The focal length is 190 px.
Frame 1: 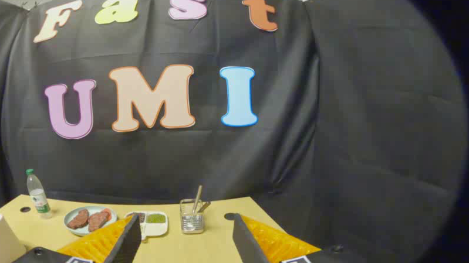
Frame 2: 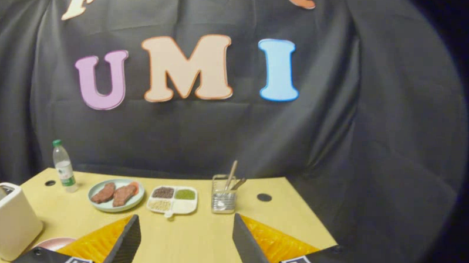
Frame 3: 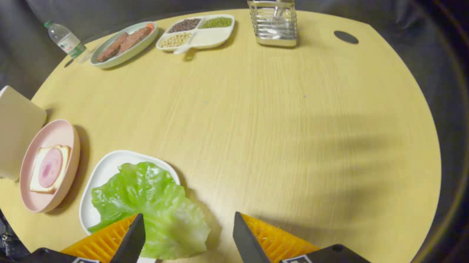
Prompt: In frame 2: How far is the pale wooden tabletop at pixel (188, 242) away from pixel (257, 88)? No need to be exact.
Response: Roughly 66 centimeters.

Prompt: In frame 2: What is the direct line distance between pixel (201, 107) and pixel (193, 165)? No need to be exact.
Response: Roughly 29 centimeters.

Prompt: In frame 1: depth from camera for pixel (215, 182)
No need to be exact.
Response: Roughly 84 centimeters.

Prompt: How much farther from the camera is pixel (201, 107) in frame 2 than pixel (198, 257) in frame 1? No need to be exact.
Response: 34 centimeters.

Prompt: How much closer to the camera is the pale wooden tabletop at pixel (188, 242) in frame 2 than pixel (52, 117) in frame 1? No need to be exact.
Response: 18 centimeters.

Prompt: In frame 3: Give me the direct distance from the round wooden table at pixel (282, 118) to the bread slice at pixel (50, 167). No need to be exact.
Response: Roughly 39 centimeters.

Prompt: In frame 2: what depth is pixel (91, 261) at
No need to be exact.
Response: Roughly 5 centimeters.

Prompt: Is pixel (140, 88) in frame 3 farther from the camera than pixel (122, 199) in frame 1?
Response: No.

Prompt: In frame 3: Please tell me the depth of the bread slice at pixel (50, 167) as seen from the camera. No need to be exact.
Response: Roughly 22 centimeters.

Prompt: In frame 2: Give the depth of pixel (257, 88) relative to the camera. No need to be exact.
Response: Roughly 76 centimeters.

